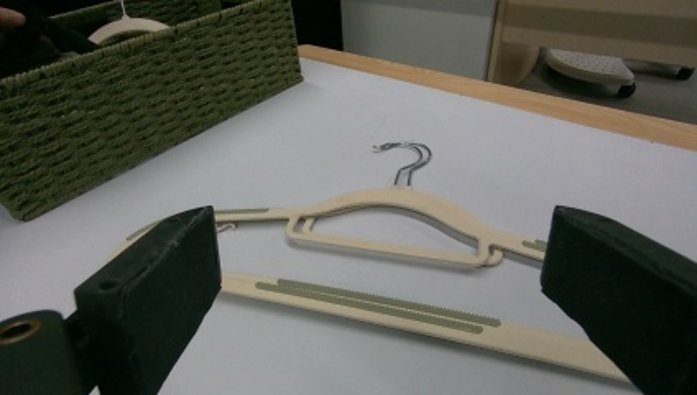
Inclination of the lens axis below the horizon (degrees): 40
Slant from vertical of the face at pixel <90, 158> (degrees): 3
